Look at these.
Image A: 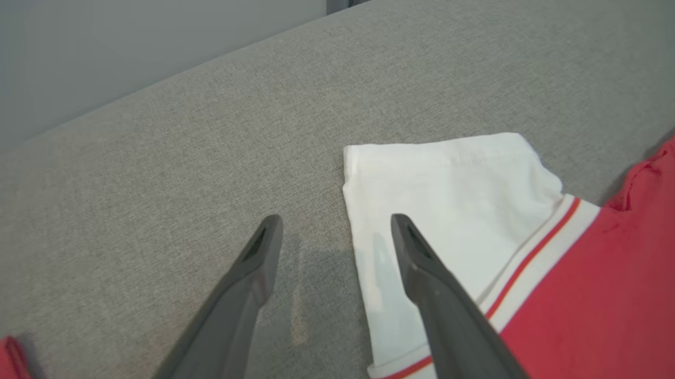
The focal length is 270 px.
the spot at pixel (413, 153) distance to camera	7.0 inches.
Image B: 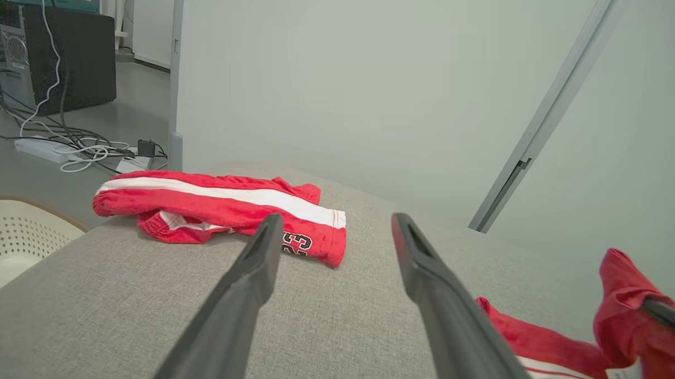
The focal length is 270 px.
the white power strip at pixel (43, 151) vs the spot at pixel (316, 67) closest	The spot at pixel (316, 67).
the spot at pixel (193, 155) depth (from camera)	35.5 inches.
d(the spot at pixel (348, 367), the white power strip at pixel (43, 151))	54.9 inches.
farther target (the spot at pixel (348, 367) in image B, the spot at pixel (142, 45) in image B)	The spot at pixel (142, 45) in image B.
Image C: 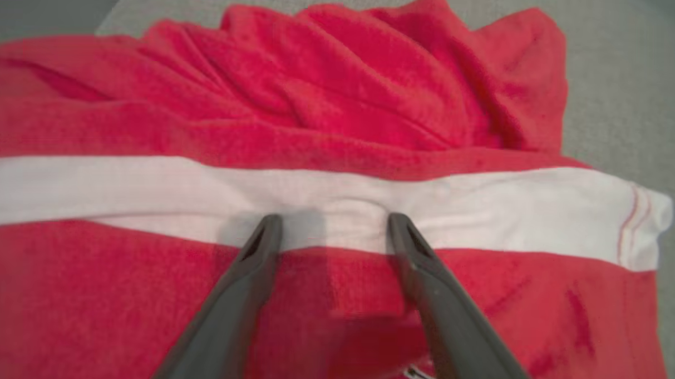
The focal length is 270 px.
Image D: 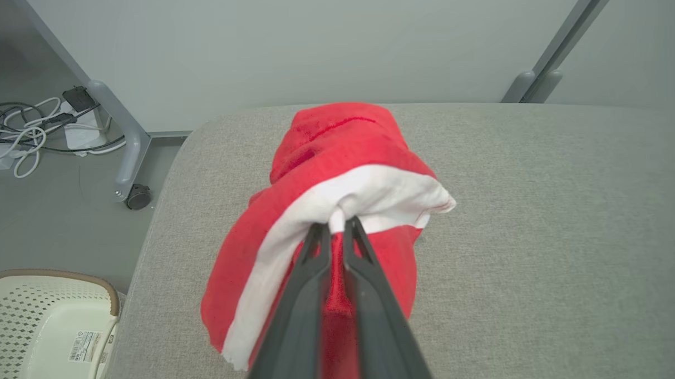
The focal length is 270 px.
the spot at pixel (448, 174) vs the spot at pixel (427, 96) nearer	The spot at pixel (448, 174).
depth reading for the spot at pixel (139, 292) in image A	5.4 inches.
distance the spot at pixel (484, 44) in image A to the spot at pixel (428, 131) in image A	4.5 inches.
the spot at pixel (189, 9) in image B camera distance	29.0 inches.
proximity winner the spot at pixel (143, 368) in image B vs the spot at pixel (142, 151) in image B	The spot at pixel (143, 368) in image B.
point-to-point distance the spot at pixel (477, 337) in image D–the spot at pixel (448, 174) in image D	6.3 inches.
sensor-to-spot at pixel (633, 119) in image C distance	5.7 inches.
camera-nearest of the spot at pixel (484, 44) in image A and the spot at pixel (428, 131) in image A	The spot at pixel (428, 131) in image A.
